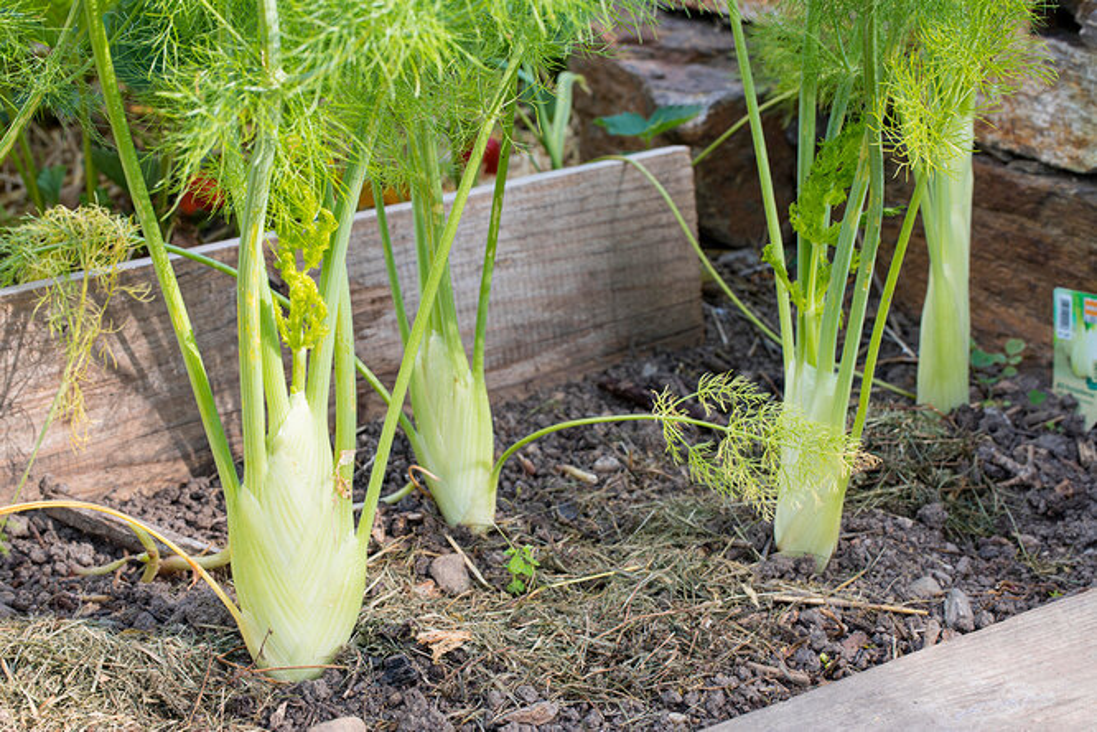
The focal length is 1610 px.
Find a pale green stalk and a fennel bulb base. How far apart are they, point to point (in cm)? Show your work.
Pale green stalk: pixel (427, 304), depth: about 72.5 cm
Fennel bulb base: pixel (295, 553), depth: about 72.2 cm
Gap in the image plane: about 12.6 cm
Depth gap = 72.5 - 72.2 = 0.3 cm
Total distance = sqrt(gap in the image plane^2 + depth gap^2) = sqrt(12.6^2 + 0.3^2) = 12.6 cm
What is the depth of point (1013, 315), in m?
1.084
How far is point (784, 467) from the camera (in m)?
0.797
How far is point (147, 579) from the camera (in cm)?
81.2
